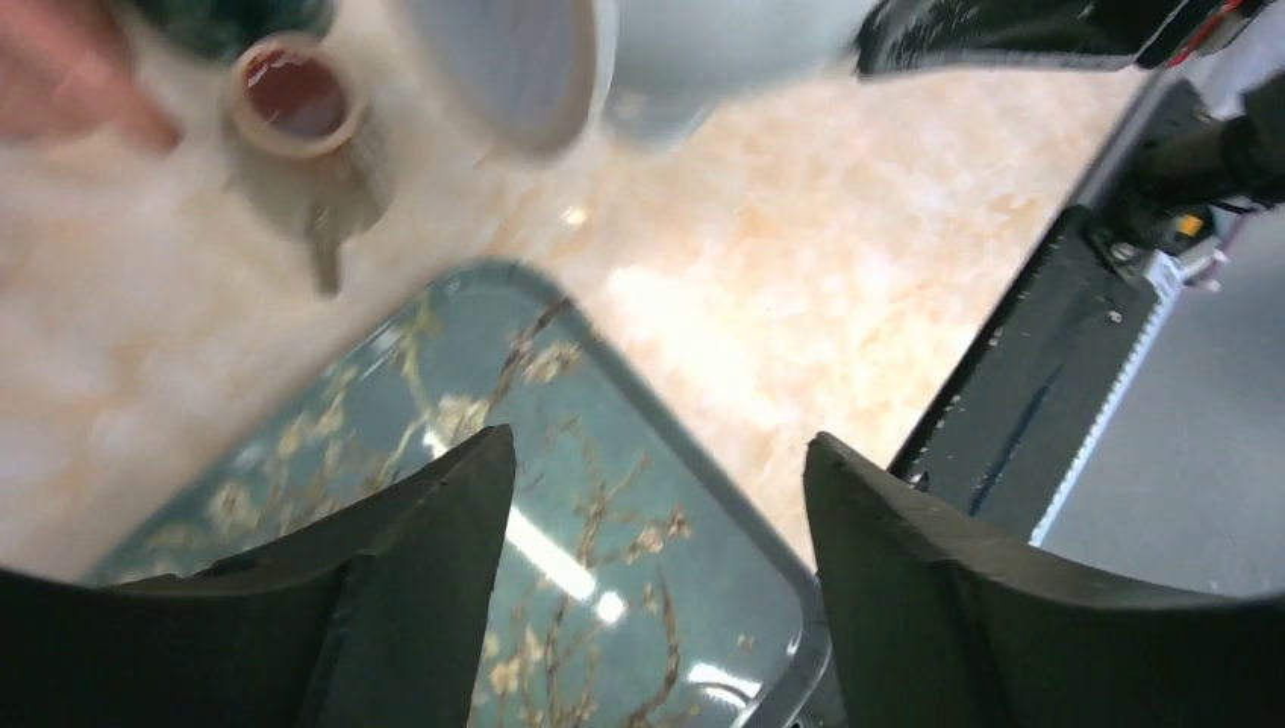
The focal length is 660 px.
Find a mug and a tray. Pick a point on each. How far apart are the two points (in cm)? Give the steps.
Mug: at (300, 129), depth ≈ 22.6 cm
Tray: at (658, 628), depth ≈ 35.3 cm
Offset in the image plane ≈ 25.7 cm
Depth offset = 35.3 − 22.6 = 12.7 cm
Distance = √(offset in the image plane² + depth offset²) = √(25.7² + 12.7²) = 28.7 cm
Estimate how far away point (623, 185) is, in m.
0.364
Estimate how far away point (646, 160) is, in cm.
37.0
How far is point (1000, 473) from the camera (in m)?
0.457
